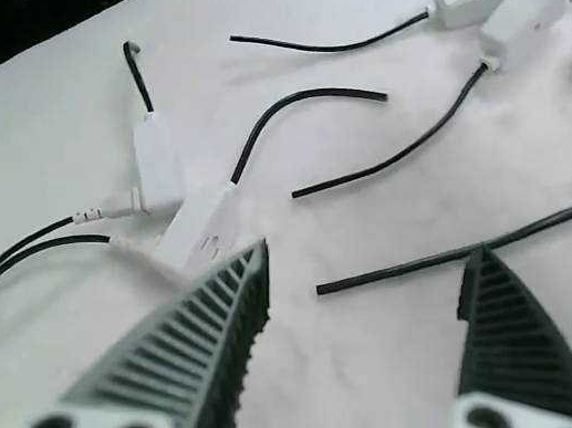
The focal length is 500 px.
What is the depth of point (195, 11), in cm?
31.4
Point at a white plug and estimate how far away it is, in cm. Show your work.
Position in the image: (516, 29)
Edges: (503, 1), (542, 37)
Apparent size = √((542 - 503)² + (37 - 1)²) = 53 px
Physical size ≈ 2.7 cm
Distance from the camera = focal length · physical size / apparent size = 500 · 2.7 / 53 = 25.5 cm
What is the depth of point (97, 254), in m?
0.26
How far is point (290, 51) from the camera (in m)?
0.28
